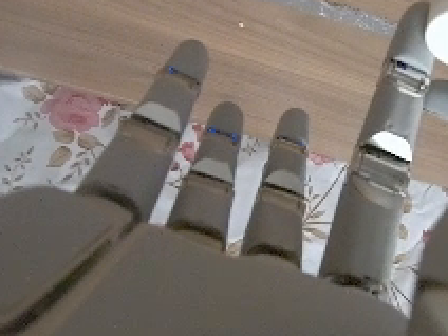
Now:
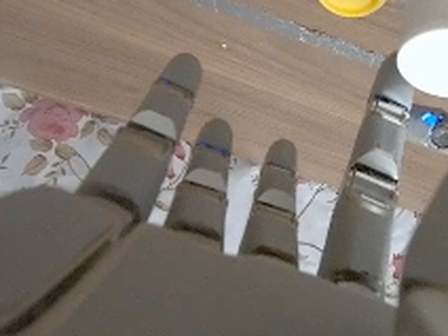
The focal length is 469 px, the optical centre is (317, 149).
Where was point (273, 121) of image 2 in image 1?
[292, 100]
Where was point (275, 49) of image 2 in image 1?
[295, 26]
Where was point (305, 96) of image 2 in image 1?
[328, 73]
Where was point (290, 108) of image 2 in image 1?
[312, 87]
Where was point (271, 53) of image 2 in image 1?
[291, 31]
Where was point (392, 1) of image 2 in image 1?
out of view
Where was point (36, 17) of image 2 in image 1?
[49, 7]
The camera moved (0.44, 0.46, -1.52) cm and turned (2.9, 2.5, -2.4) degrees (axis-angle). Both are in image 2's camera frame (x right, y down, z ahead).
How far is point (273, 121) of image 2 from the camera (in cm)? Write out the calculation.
In image 1: (292, 100)
Lens distortion: small
Without the rotation = (292, 100) rotated by (-2.9, -2.5, 2.4) degrees = (273, 122)
Parallax in y = 122 - 121 = 1 px, too small to triangulate
Depth by eye ≈ 47.6 cm
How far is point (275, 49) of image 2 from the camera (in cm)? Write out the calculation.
In image 1: (295, 26)
Lens distortion: small, but non-square pixels can throw off triangulation
Depth by eye ≈ 37.2 cm
